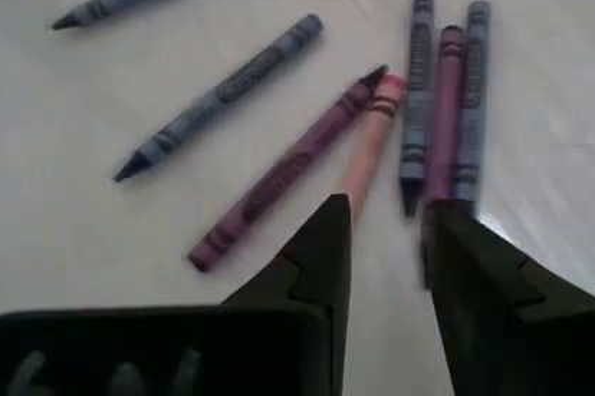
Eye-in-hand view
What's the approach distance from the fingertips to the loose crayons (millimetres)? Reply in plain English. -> Approximately 59 millimeters.
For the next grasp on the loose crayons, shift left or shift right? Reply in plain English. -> Easy: right.
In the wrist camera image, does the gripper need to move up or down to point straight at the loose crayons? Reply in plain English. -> Should be up.
